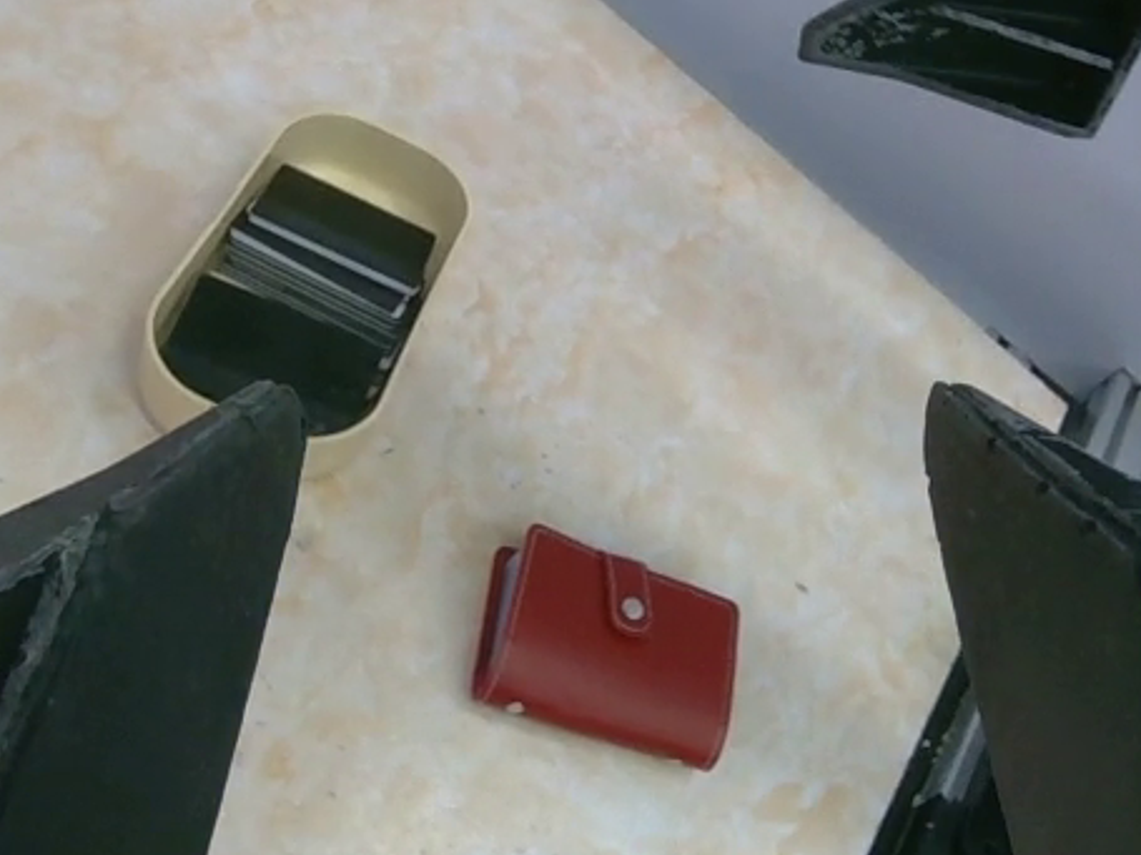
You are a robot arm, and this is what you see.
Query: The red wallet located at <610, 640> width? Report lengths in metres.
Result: 0.073m
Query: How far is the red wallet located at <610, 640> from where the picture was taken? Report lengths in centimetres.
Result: 44.8cm
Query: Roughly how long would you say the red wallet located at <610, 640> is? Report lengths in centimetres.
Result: 10.9cm
